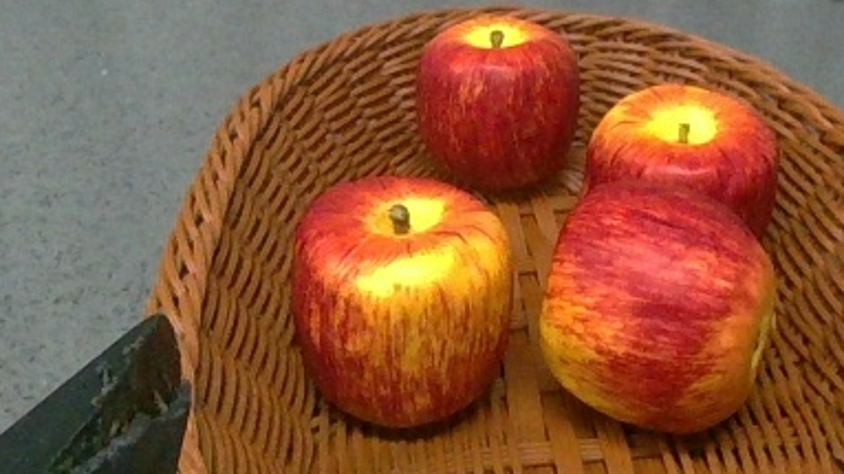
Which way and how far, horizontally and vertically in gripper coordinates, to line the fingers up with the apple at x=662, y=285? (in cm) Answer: 4.8 cm right, 8.2 cm down
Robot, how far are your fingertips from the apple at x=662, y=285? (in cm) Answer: 14.5 cm
